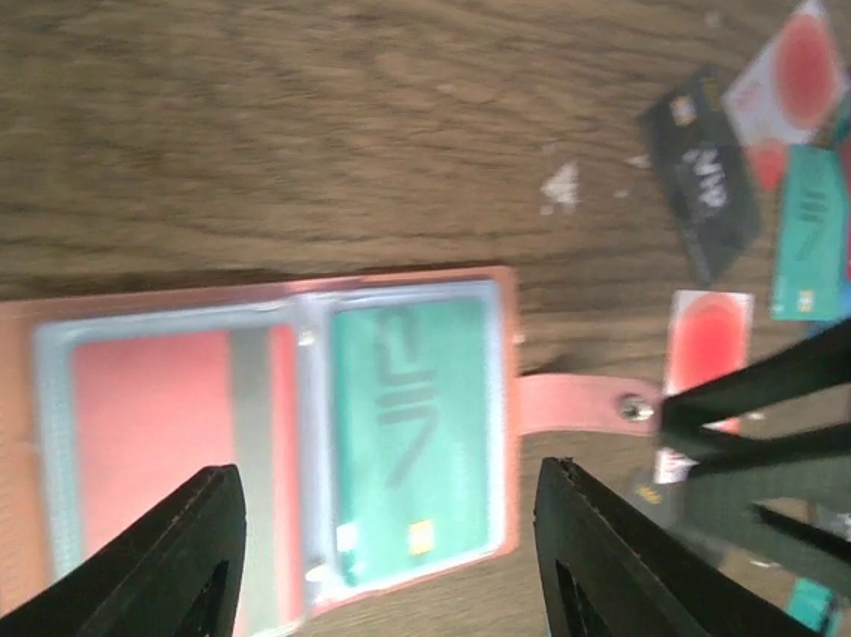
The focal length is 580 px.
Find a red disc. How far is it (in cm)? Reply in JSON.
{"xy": [805, 73], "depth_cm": 28.0}
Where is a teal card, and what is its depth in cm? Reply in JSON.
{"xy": [816, 213], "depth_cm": 29.1}
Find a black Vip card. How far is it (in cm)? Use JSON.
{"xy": [697, 158], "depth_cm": 24.8}
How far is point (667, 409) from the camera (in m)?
0.171
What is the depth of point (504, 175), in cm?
20.3
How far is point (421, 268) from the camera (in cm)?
19.1
